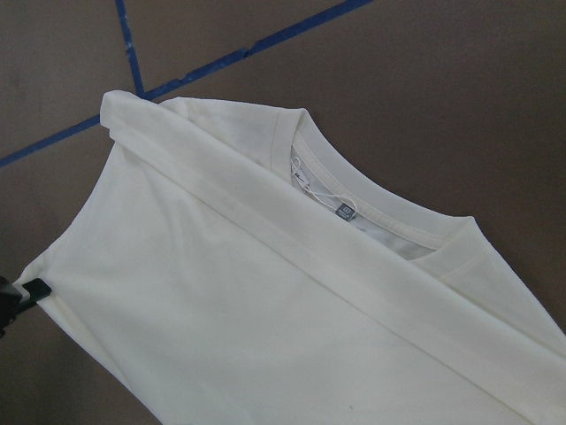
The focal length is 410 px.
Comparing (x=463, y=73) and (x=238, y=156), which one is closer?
(x=463, y=73)

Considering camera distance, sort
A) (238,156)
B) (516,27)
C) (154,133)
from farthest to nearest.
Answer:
1. (154,133)
2. (238,156)
3. (516,27)

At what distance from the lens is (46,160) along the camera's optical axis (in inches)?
18.73

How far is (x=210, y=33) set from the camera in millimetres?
393

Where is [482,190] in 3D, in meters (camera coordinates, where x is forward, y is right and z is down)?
(0.308, 0.149, -0.015)

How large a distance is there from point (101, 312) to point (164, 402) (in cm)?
11.1

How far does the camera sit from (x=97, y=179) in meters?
0.45

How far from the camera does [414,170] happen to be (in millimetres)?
326

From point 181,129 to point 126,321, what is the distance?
199 mm

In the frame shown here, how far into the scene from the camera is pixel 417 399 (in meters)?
0.32

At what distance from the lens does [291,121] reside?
358 mm

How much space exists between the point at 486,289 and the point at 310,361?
0.496ft

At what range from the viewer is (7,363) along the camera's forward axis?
19.70 inches

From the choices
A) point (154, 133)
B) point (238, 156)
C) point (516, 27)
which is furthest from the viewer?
point (154, 133)

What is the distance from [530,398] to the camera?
0.29 meters

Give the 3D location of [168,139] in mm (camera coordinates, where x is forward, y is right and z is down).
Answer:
(390, -110, -68)

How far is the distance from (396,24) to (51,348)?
496mm

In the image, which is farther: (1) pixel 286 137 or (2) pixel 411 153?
(1) pixel 286 137

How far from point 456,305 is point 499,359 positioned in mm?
46

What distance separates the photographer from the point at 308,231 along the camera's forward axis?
34.6 cm

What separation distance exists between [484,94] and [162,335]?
35.1 centimetres

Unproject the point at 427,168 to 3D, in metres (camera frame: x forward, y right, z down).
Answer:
(0.322, 0.113, -0.033)

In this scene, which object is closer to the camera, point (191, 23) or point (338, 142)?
point (338, 142)
